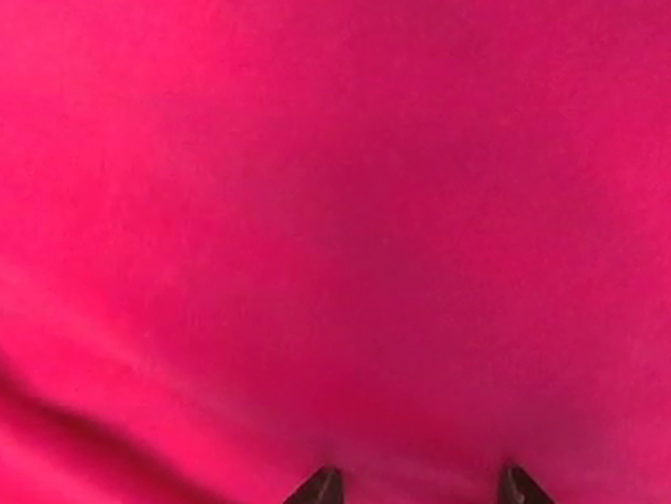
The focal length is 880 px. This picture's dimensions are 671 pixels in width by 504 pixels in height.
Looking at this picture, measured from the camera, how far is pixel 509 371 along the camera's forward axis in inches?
5.16

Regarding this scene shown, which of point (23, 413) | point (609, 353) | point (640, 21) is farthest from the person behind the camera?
point (23, 413)

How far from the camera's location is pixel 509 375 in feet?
0.431

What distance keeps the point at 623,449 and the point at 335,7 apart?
80mm

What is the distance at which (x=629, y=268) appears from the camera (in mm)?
122

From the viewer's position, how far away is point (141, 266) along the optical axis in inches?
5.21

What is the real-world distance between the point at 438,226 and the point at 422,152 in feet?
0.035

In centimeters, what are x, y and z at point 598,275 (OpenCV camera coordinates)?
(3.8, 0.3, 12.3)

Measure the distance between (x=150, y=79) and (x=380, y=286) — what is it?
0.136 feet

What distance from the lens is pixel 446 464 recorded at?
0.142 metres

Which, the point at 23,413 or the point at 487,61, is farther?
the point at 23,413

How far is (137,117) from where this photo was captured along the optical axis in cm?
12.2

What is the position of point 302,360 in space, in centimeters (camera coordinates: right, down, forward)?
(-0.5, 1.7, 13.6)

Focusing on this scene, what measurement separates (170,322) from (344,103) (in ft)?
0.142

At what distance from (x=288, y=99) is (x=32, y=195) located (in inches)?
1.55

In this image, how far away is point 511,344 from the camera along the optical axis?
0.425 ft

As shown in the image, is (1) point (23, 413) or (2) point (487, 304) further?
(1) point (23, 413)

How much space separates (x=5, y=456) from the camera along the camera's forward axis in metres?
0.151

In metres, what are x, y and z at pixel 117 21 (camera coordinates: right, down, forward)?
(-0.027, -0.028, 0.117)

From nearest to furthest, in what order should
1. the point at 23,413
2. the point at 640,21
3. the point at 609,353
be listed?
1. the point at 640,21
2. the point at 609,353
3. the point at 23,413

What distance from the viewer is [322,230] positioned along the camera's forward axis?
0.127 meters
